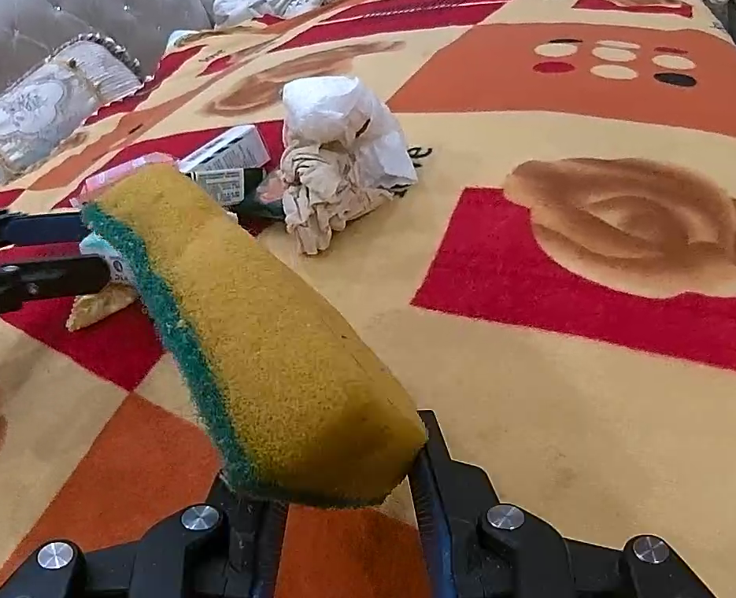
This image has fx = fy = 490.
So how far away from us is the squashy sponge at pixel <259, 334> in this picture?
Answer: Approximately 82 mm.
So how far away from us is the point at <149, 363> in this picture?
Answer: Approximately 208 mm.
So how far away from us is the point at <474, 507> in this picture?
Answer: Approximately 81 mm.
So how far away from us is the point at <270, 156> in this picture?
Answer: Approximately 338 mm.
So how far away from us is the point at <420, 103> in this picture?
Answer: Approximately 343 mm.
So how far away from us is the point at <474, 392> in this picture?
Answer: Approximately 159 mm.
